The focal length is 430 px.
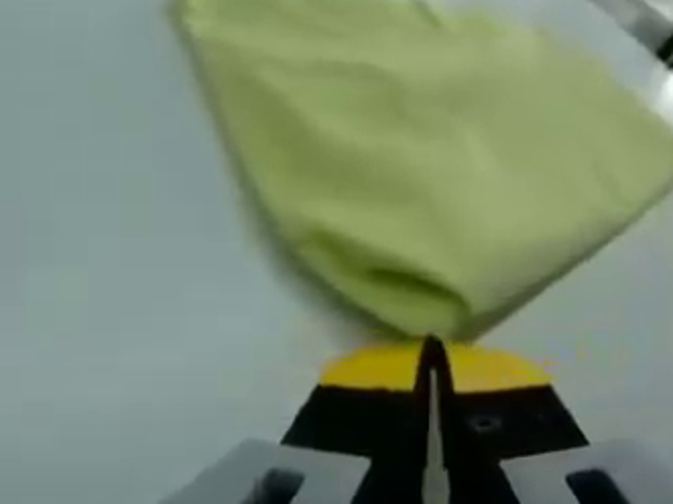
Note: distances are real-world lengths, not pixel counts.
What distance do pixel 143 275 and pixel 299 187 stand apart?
61mm

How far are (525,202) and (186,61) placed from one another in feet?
0.55

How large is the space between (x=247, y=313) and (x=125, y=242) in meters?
0.04

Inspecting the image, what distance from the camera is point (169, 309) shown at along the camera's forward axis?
0.12 meters

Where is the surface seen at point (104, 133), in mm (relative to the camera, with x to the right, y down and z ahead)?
(-86, -37, 138)

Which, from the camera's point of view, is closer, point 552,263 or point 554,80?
point 552,263

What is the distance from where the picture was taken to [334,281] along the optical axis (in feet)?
0.43

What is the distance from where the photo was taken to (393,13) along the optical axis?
25.2cm

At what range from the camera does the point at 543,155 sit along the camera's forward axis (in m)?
0.21

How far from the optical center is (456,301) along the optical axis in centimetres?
13.6

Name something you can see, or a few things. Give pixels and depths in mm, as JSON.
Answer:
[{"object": "yellow-green garment", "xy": [413, 141], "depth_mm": 181}]

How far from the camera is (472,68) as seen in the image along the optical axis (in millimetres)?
241

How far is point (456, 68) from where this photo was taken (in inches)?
9.22

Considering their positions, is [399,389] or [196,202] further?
[196,202]

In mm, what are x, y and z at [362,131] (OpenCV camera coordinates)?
(10, -48, 170)

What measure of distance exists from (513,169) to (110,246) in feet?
0.58

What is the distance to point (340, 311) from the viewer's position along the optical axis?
132 millimetres

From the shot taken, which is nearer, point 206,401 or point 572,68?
point 206,401
